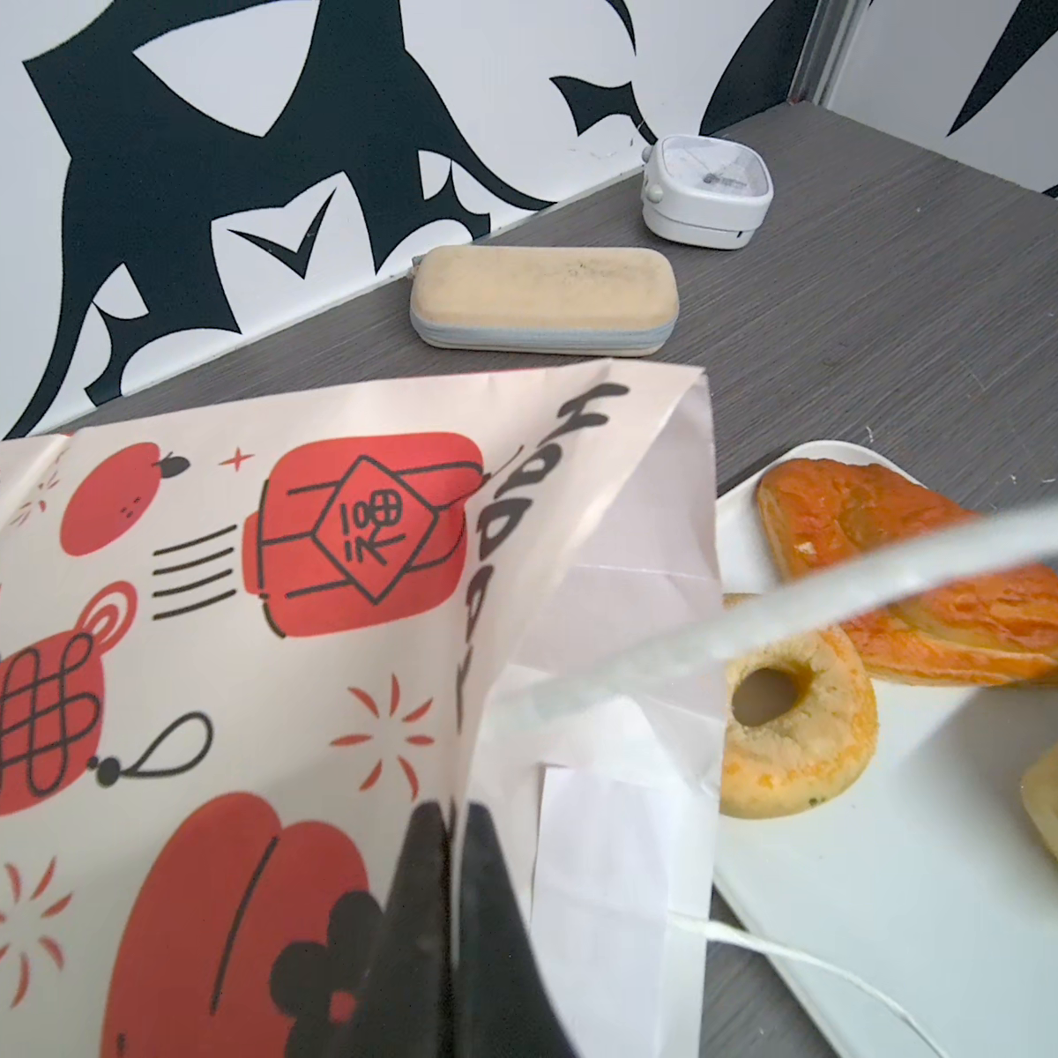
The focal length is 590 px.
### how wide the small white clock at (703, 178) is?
3.7 in

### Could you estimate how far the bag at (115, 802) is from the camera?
5.1 in

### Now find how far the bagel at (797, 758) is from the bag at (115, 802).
9.0 in

